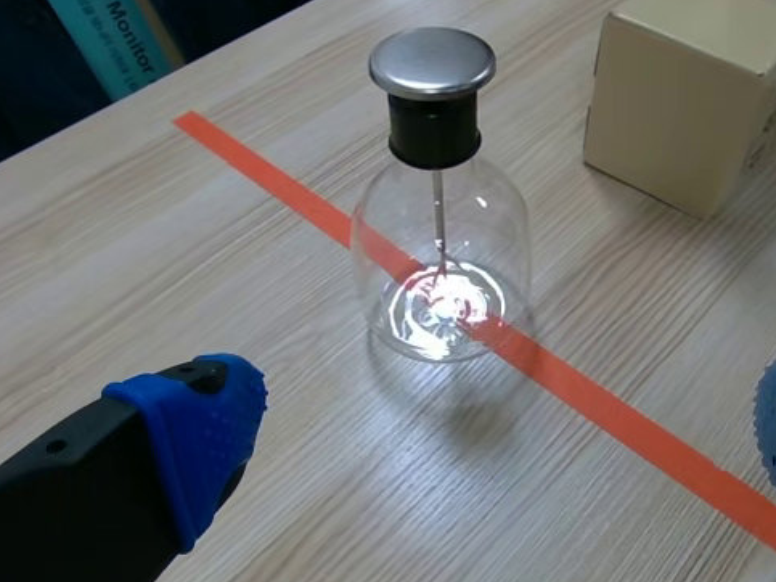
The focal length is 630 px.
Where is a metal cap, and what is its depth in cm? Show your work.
Location: (432, 61)
Edge pixels: (370, 64), (495, 64)
Size in pixels = 495 - 370 = 125 px
Real size ≈ 4.8 cm
Distance = focal length × real size / size in pixels = 630 × 4.8 / 125 = 24.2 cm
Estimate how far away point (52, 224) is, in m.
0.431
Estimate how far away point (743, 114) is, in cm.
33.5
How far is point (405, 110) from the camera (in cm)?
24.5
